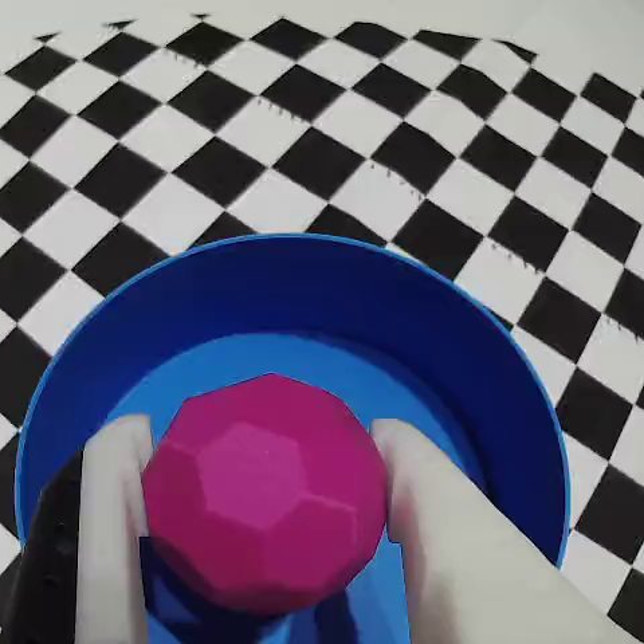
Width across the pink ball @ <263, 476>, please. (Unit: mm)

37 mm.

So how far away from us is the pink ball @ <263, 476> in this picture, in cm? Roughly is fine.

10 cm.

